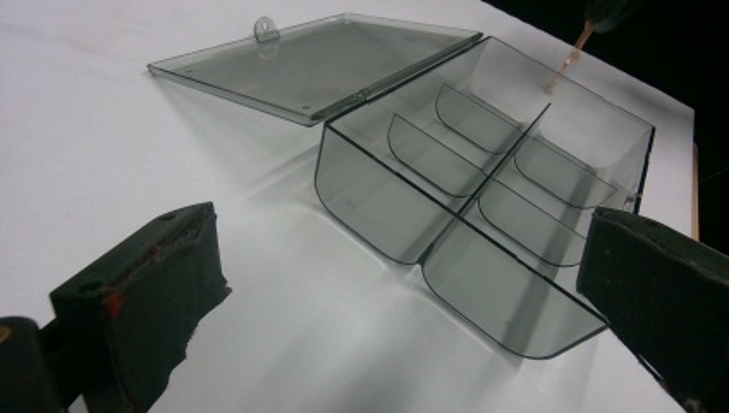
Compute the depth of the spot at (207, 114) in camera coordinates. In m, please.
0.201 metres

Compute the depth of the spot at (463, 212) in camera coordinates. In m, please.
0.174 metres

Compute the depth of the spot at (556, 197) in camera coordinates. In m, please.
0.228 metres

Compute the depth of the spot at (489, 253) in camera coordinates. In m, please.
0.129 metres

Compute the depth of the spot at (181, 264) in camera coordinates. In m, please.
0.070 metres

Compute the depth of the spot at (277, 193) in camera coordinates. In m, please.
0.177 metres

